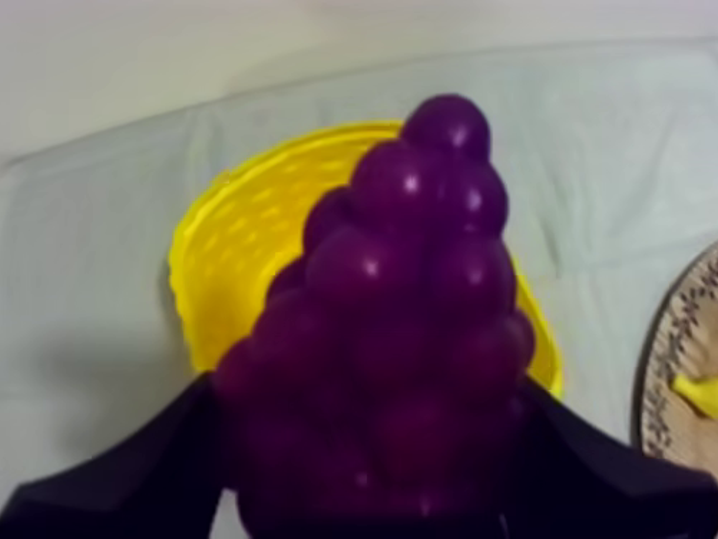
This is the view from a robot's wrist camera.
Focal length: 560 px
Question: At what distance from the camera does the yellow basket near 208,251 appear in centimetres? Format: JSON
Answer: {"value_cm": 36.2}

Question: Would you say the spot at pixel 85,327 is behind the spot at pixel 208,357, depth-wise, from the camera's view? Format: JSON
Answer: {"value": true}

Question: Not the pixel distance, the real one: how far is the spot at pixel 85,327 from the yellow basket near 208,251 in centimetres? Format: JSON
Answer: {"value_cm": 16.2}

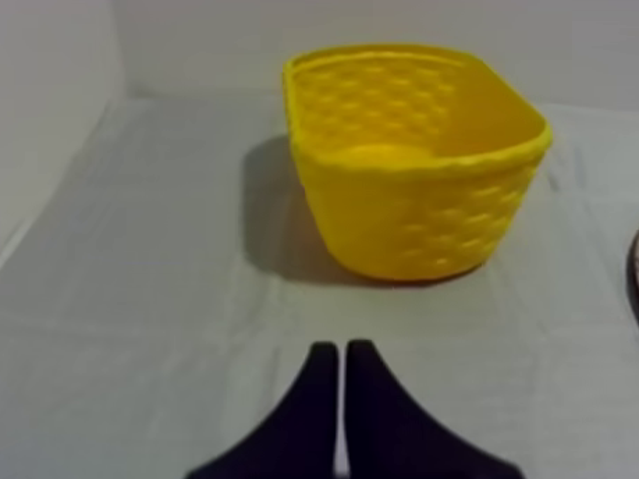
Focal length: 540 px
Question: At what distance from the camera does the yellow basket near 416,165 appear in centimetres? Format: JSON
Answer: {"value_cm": 32.5}

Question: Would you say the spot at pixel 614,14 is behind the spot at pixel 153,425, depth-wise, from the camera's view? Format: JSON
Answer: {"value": true}

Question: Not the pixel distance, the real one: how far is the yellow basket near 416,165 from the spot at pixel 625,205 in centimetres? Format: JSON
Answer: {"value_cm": 29.3}

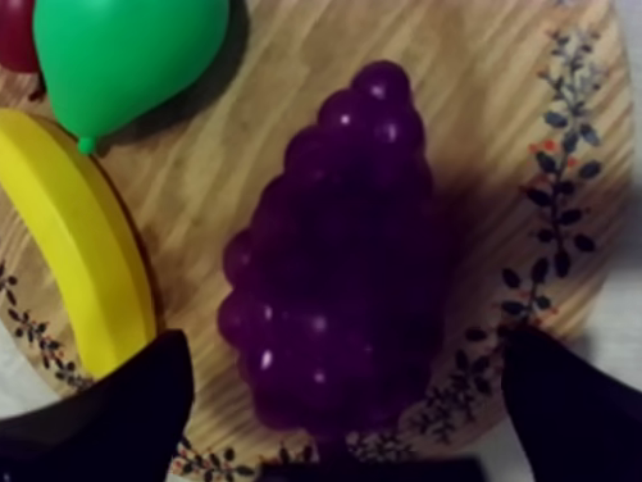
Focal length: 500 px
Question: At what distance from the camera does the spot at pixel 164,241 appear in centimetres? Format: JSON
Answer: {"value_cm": 20.5}

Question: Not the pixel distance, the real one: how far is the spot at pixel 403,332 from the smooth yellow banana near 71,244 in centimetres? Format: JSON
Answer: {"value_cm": 12.8}

